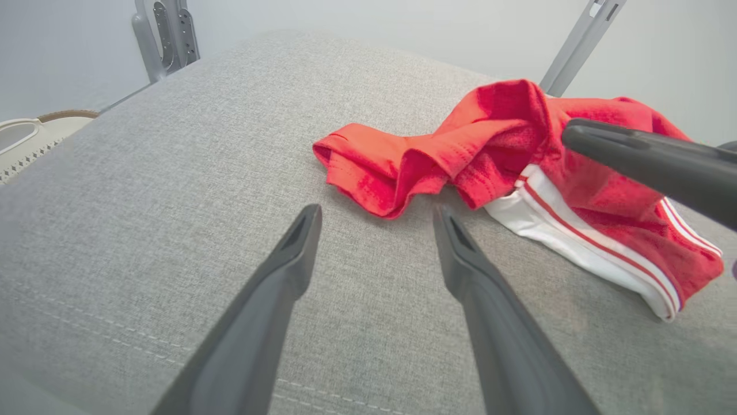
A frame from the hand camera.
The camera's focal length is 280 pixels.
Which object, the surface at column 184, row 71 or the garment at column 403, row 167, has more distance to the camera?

the surface at column 184, row 71

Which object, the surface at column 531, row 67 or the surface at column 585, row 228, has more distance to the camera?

the surface at column 531, row 67

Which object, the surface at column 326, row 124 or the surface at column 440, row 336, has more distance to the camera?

the surface at column 326, row 124

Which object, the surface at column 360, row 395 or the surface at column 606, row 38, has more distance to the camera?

the surface at column 606, row 38

